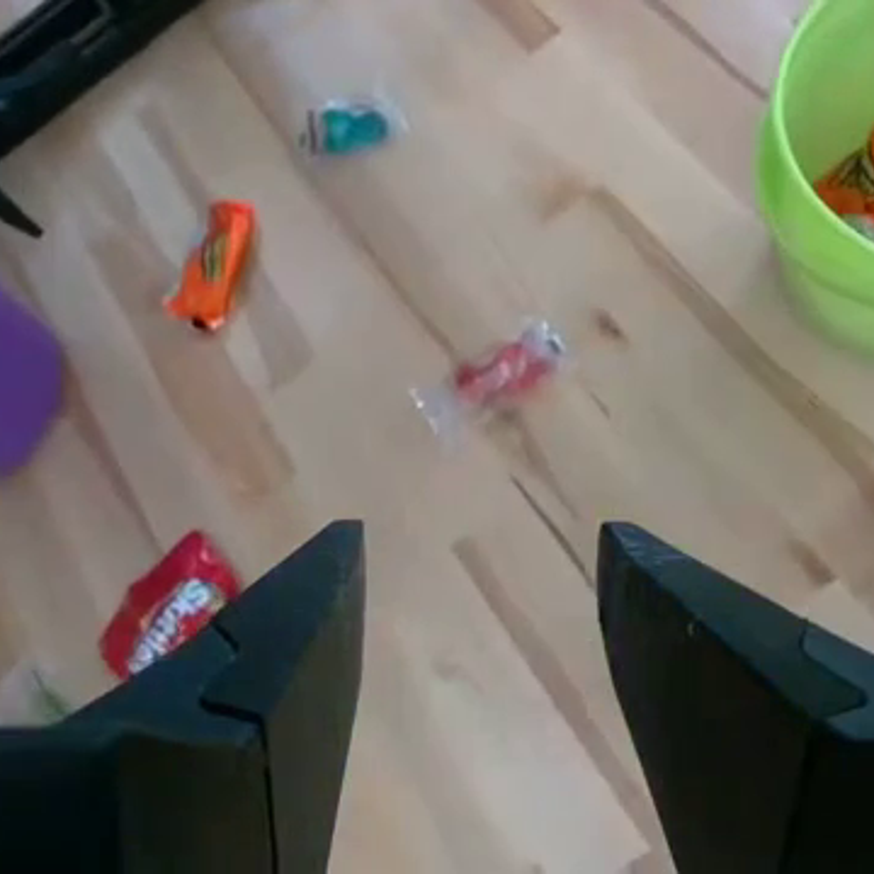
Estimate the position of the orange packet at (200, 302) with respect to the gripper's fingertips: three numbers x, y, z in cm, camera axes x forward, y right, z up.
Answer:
(33.9, -13.9, 9.3)
